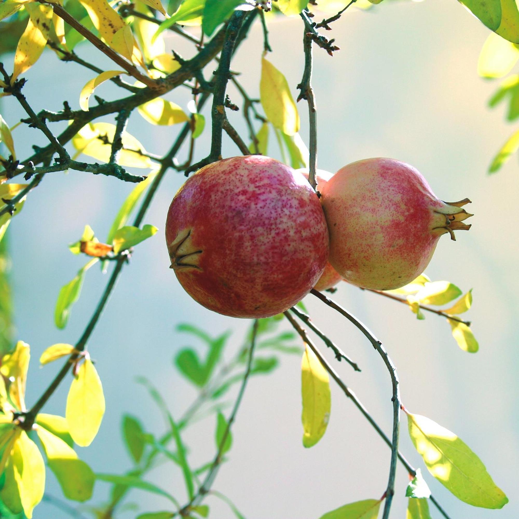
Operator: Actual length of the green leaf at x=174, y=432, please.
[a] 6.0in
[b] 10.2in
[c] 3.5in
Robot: c
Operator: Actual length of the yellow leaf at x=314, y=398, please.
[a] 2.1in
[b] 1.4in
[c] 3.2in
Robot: a
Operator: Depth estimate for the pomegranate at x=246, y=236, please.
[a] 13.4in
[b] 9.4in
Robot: a
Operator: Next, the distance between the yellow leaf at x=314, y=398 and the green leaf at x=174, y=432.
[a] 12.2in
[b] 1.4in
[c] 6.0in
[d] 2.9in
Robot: c
